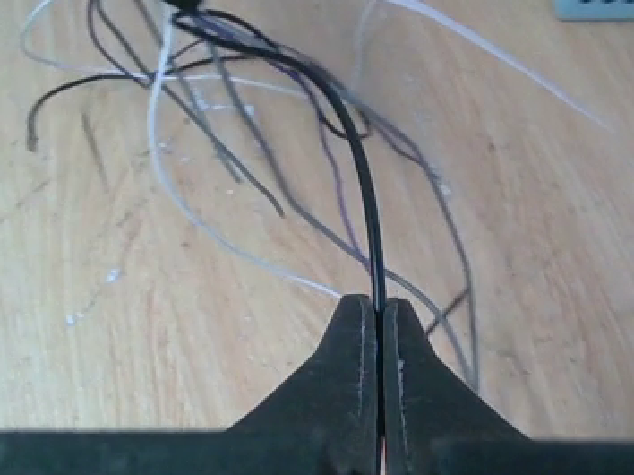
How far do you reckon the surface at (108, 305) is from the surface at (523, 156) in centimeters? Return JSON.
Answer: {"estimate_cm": 24.3}
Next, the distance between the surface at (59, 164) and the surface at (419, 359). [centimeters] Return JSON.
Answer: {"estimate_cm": 34.2}
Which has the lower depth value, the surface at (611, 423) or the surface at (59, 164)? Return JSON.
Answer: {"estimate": "surface at (611, 423)"}
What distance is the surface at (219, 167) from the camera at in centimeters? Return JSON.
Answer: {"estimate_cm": 40.2}
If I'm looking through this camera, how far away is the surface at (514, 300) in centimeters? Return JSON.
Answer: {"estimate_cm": 36.7}
